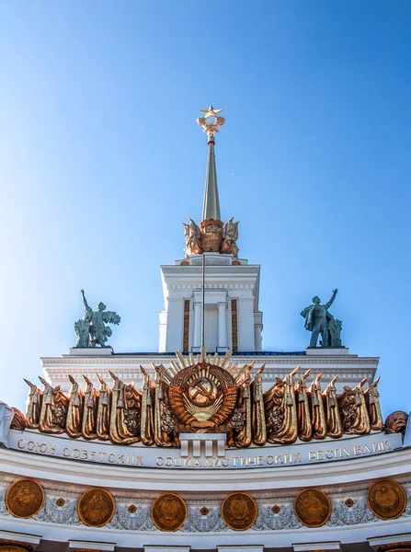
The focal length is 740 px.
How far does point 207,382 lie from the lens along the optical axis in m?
16.7

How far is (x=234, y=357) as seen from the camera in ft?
74.9

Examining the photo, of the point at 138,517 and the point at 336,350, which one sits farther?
the point at 336,350

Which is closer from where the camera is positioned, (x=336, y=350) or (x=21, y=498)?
(x=21, y=498)

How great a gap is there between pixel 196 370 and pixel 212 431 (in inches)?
56.8

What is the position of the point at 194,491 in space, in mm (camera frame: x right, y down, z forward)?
(-234, 4567, 15570)

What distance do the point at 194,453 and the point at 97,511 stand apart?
2.39m

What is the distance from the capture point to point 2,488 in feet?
48.7

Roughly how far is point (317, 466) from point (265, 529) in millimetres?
1685

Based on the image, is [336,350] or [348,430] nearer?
[348,430]

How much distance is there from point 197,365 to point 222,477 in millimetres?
2614

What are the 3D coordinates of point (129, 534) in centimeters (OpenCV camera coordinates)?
(-157, 530, 1511)

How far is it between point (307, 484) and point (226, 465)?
5.84 ft

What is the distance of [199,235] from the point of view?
29422 millimetres

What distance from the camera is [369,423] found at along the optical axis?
52.0ft

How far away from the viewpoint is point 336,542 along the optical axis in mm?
14688

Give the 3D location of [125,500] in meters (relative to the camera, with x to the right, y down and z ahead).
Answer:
(-1.69, 4.74, 15.51)

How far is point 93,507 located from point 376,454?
19.5 feet

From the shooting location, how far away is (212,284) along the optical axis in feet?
89.7

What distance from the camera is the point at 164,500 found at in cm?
1552

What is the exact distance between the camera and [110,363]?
2278 cm
